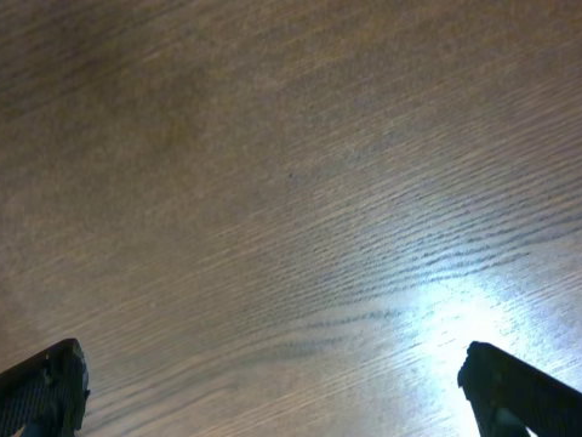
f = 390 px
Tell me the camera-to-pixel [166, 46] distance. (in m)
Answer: 0.176 metres
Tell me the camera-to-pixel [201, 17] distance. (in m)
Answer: 0.176 metres
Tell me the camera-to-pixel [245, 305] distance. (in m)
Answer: 0.205 metres
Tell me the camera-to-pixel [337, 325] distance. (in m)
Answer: 0.213 metres
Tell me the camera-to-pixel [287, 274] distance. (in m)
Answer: 0.205 metres
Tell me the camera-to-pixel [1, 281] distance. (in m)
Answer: 0.189 metres
